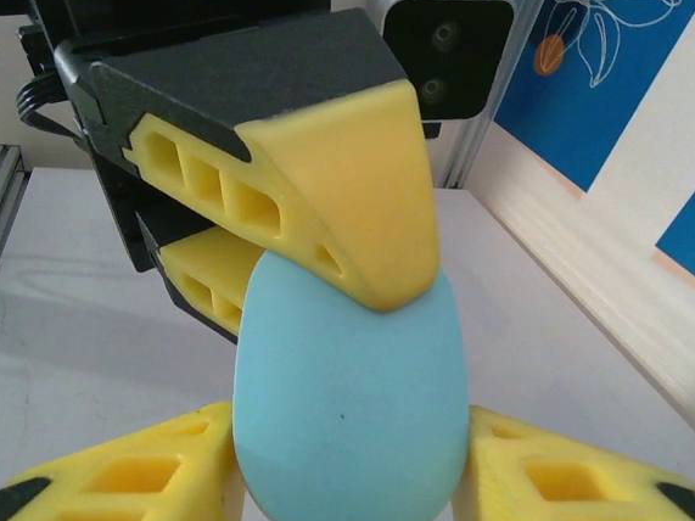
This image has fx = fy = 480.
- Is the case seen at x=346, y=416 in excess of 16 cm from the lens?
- No
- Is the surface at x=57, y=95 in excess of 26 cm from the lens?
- No
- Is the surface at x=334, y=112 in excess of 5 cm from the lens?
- Yes
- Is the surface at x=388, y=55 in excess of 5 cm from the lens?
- Yes
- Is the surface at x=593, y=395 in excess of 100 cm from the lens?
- No
